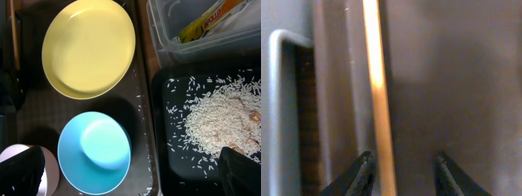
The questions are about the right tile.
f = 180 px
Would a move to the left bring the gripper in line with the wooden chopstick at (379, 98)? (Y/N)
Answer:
Y
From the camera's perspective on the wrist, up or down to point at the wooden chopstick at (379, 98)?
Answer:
Up
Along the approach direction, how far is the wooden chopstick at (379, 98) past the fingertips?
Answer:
1.6cm
